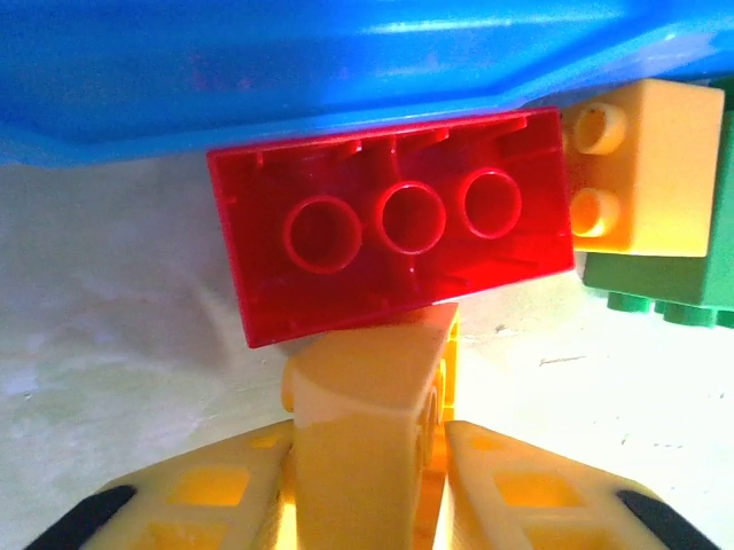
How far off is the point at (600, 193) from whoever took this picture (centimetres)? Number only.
8.4

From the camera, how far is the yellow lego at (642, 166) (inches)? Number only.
3.2

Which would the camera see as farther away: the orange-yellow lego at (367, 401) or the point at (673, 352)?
point at (673, 352)

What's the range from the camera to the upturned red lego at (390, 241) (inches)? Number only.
3.1

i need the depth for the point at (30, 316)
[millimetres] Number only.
83

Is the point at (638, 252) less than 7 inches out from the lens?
yes

